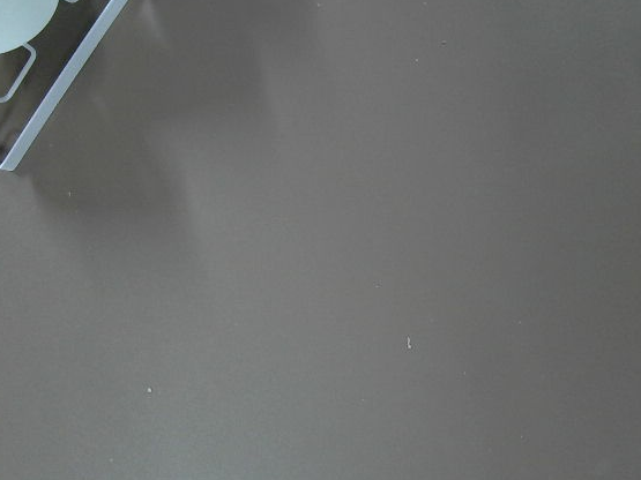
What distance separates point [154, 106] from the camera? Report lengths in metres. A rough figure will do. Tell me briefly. That's 0.39 m.
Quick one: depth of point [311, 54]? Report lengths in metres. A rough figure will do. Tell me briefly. 0.37 m or so.
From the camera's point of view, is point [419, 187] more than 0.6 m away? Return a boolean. False
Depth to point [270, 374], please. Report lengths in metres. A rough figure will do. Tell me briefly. About 0.38 m.
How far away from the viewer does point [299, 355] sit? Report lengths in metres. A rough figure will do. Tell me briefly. The depth is 0.38 m.
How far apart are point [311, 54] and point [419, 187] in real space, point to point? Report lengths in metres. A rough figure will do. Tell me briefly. Around 0.12 m.
